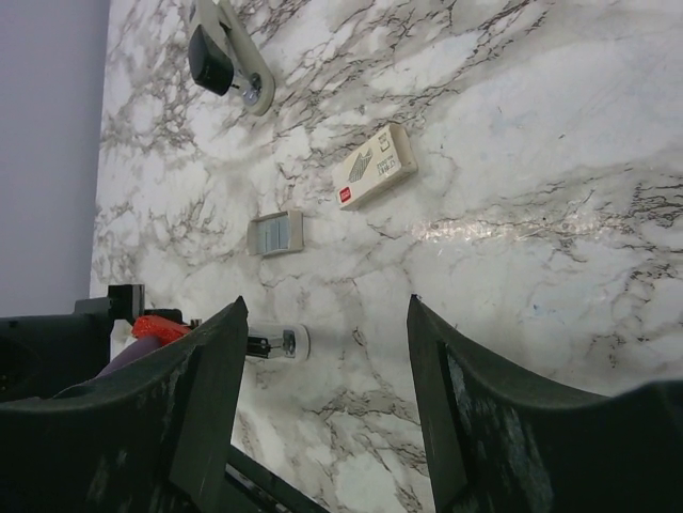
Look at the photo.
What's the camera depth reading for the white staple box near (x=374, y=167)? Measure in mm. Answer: 250 millimetres.
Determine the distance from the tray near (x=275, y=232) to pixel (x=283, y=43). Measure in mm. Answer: 162 millimetres.
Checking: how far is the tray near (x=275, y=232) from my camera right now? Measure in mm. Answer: 323 millimetres.
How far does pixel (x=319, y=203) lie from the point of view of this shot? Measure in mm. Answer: 306 millimetres.
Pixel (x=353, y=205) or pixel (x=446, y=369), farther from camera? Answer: Pixel (x=353, y=205).
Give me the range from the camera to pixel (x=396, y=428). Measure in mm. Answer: 249 millimetres.
